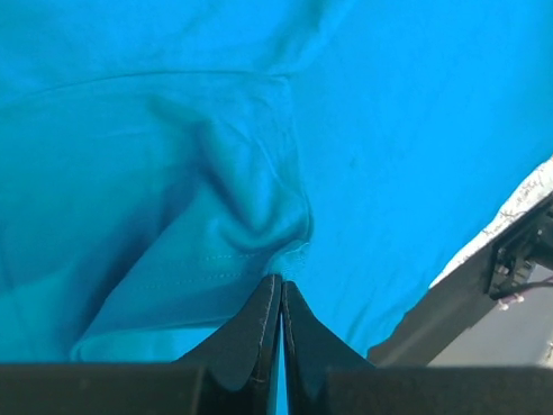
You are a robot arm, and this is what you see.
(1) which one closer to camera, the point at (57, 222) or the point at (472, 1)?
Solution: The point at (57, 222)
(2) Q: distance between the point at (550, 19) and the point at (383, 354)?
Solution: 11.9 in
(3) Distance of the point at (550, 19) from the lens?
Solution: 13.3 in
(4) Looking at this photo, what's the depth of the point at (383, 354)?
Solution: 15.2 in
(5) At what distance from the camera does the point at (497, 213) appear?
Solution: 16.3 in
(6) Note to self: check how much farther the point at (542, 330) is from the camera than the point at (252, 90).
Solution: 23.1 in
